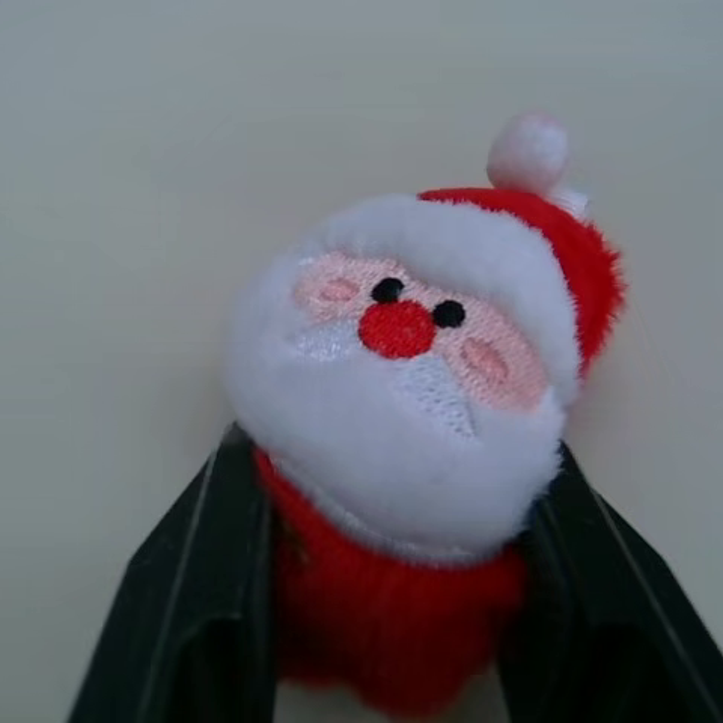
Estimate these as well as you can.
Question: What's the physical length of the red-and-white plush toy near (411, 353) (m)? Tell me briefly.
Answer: Probably 0.075 meters.

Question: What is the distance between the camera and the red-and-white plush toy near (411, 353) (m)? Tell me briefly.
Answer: Somewhere near 0.072 meters.

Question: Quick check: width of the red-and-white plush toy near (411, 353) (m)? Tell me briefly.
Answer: Best guess: 0.043 meters.

